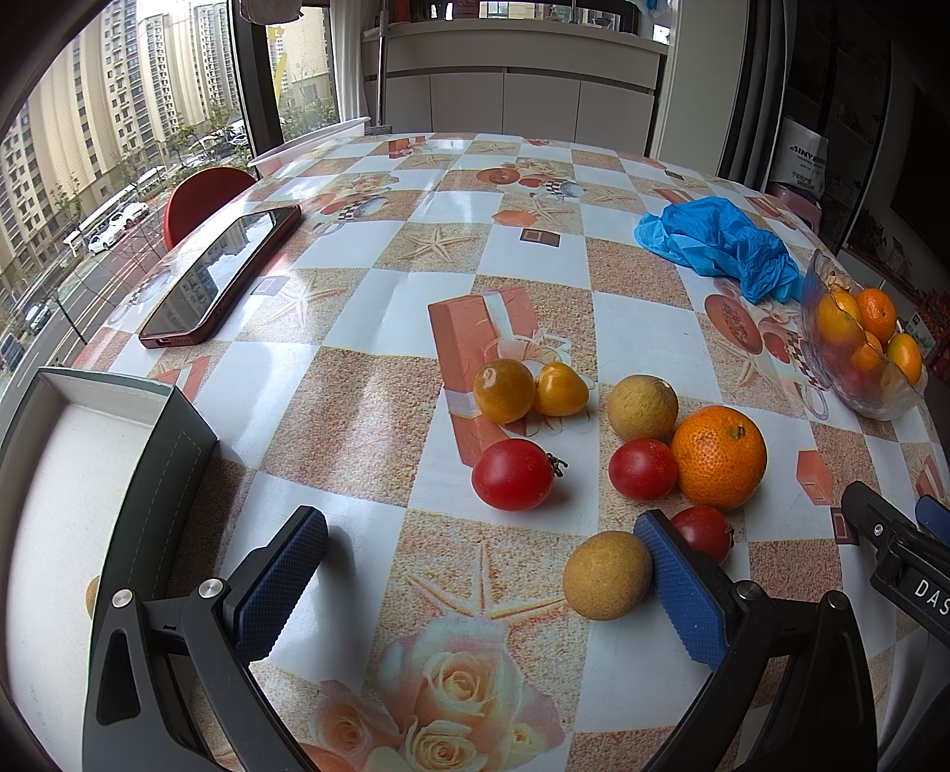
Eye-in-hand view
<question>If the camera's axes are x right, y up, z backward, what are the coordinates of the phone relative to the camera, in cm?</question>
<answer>(-18.1, 6.5, -18.2)</answer>
